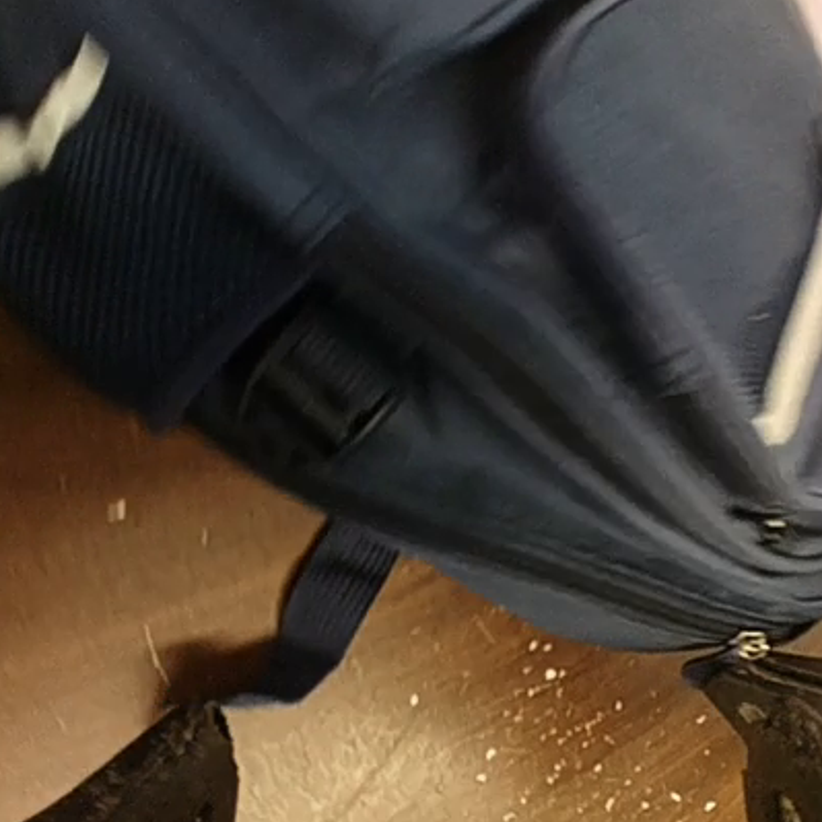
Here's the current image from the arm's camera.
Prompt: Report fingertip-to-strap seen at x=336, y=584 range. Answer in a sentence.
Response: That's about 12.8 centimeters.

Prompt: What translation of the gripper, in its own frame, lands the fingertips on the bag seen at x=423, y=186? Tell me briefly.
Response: Looks like 1.4 centimeters left, 6.7 centimeters up and 7.4 centimeters forward.

